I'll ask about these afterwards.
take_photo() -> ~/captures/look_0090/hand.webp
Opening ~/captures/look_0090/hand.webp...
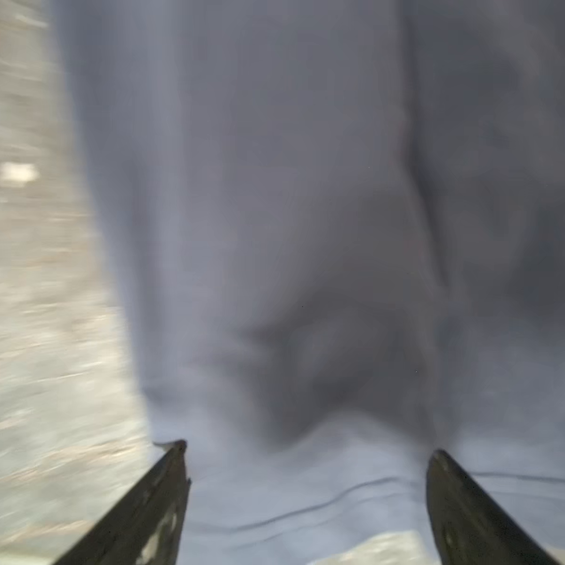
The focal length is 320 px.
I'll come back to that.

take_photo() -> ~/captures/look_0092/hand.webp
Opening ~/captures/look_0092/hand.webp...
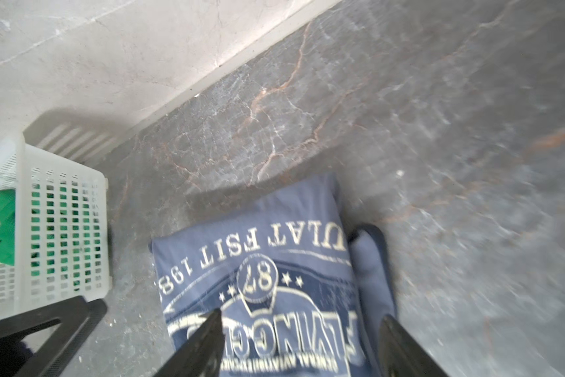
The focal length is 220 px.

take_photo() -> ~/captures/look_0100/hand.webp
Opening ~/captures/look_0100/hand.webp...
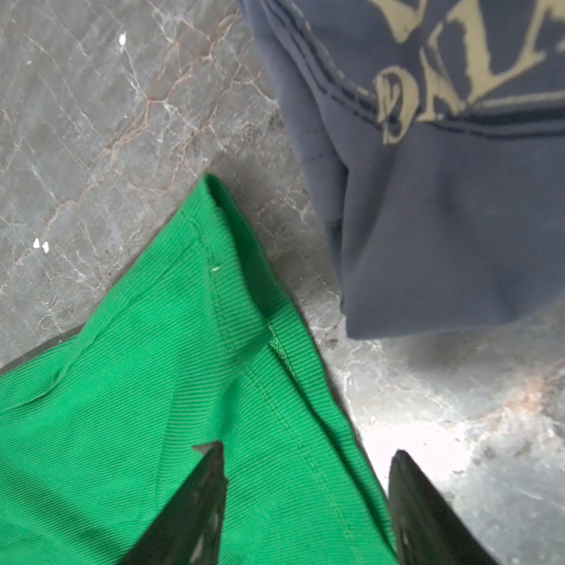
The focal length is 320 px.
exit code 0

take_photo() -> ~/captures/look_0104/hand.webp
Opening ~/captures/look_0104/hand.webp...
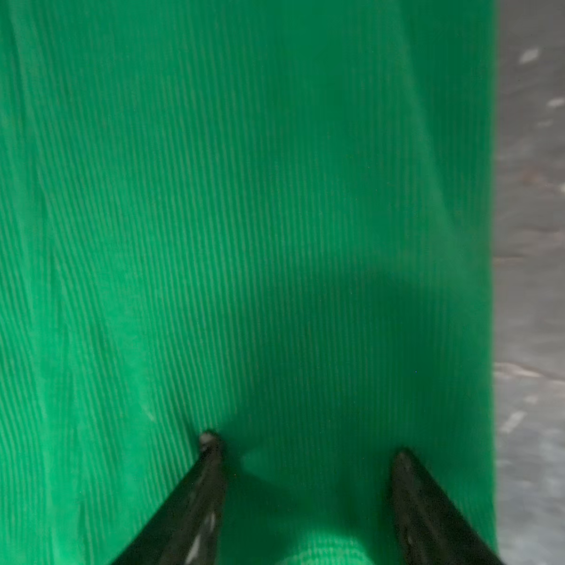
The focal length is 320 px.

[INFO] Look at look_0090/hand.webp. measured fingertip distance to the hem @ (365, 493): 68 mm.
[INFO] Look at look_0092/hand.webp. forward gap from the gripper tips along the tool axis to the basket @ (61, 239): 184 mm.
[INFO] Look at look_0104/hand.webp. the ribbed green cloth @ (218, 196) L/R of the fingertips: Left.
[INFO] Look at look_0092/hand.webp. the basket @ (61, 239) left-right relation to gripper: Left.
